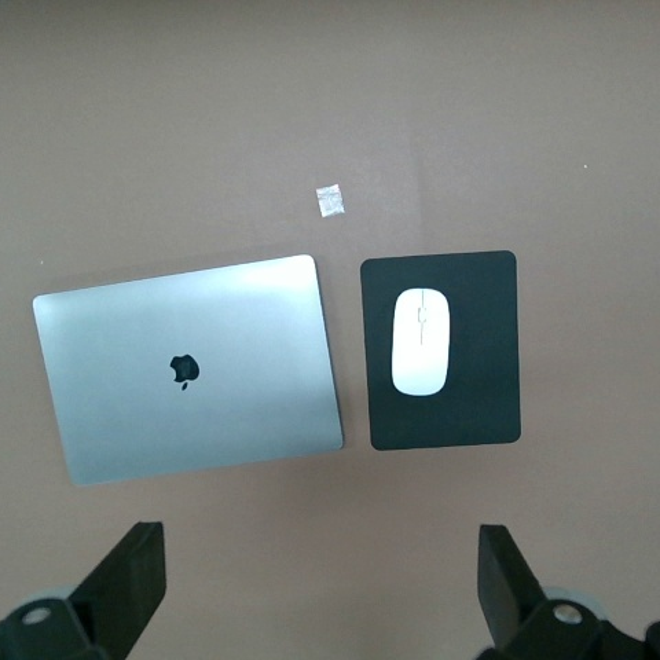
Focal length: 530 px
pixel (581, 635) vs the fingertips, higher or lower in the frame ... Lower.
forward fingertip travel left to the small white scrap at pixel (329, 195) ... 40.4 cm.
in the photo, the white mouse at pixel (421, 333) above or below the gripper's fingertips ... Above.
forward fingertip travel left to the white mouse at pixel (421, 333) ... 40.6 cm.
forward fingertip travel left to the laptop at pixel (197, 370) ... 40.0 cm.
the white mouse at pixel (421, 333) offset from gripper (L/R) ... 7.9 cm to the right.
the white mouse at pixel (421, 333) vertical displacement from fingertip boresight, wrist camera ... 2.9 cm up.
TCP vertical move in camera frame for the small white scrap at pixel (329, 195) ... Up.
